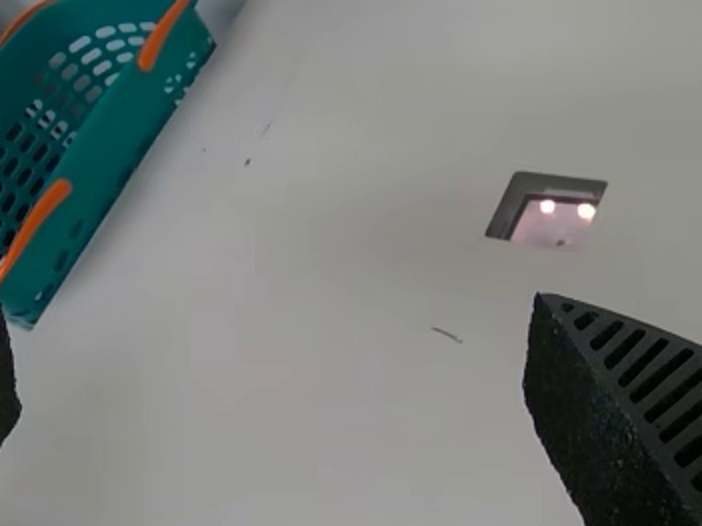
**How far back from the lens is point (x=263, y=447)?**
485 mm

**What's farther from the viewpoint: point (x=393, y=355) or point (x=443, y=509)?**
point (x=393, y=355)

**how far away is point (x=473, y=303) from the camera in this shot**
473 mm

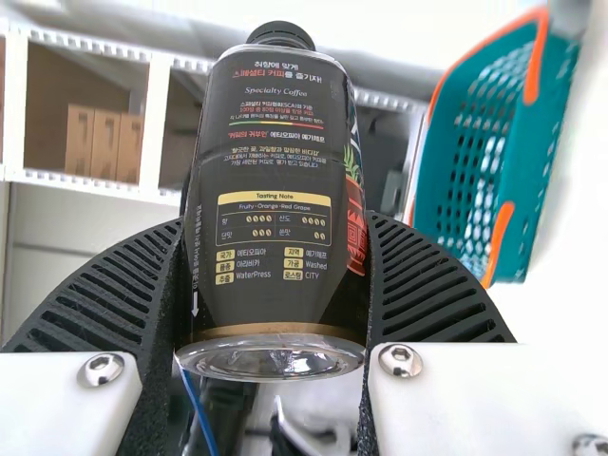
**How far back from the lens is point (x=9, y=95)?**
981 mm

**What's farther from the viewpoint: point (x=417, y=28) or point (x=354, y=238)?**
point (x=417, y=28)

**how far away is point (x=148, y=213) from the camera in this shot**
2446 mm

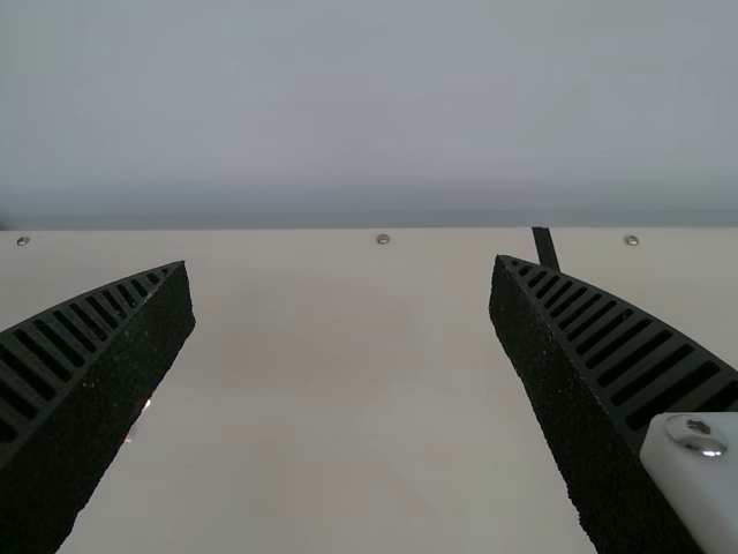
**How far back from the lens is point (x=430, y=146)?**
484 mm

**What's farther from the viewpoint: point (x=285, y=221) or point (x=715, y=59)?**
point (x=285, y=221)

**how far away is point (x=196, y=504) from the camera in this shot**
328 mm

